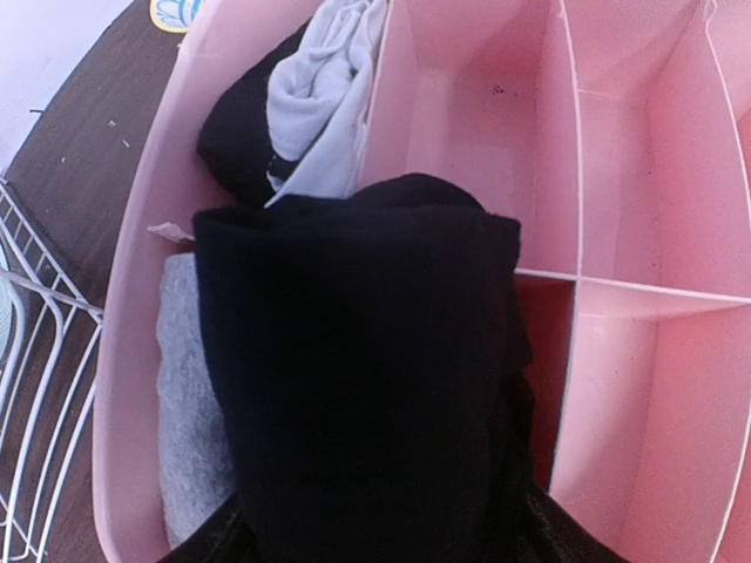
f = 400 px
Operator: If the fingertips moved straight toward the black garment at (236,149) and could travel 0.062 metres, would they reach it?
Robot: No
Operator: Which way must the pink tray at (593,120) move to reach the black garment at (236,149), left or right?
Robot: left
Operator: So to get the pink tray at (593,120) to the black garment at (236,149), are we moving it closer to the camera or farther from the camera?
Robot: closer
